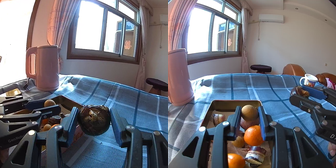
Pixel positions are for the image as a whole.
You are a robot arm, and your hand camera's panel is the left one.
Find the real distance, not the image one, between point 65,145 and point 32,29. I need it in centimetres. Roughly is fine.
123
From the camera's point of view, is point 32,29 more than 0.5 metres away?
yes
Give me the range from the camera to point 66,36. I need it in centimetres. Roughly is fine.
108
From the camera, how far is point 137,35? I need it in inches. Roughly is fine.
70
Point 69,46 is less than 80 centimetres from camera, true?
no
